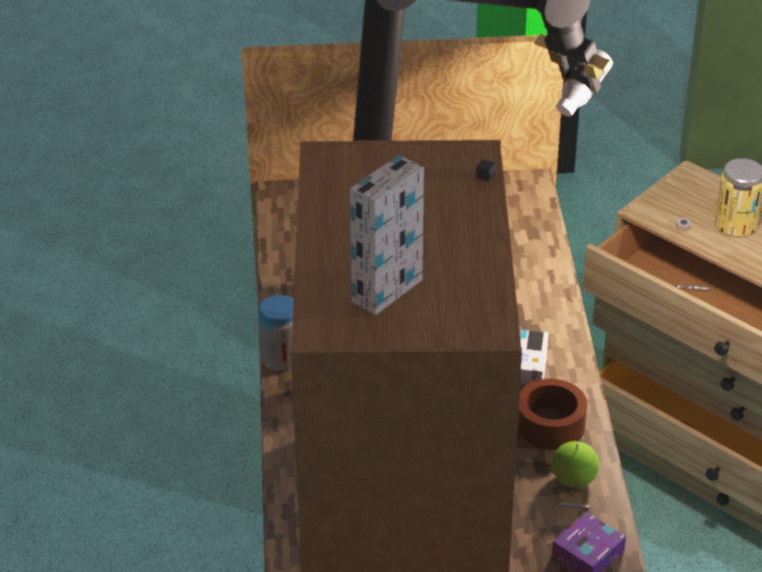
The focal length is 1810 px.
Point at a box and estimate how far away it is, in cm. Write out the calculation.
Pixel: (589, 544)
Opposite edges: (566, 531), (612, 561)
Apparent size = sqrt((612 - 566)^2 + (561 - 531)^2) = 55 px
Physical size ≈ 7.5 cm
Depth = focal length * physical size / apparent size = 1810 * 7.5 / 55 = 246.8 cm
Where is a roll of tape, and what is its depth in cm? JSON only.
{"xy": [555, 399], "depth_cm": 276.4}
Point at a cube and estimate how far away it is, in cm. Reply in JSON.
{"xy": [485, 170], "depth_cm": 231.1}
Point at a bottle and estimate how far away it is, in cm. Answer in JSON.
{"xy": [577, 88], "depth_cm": 288.2}
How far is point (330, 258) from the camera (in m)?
2.201
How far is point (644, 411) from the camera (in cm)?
370.4
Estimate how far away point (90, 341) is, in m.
4.222
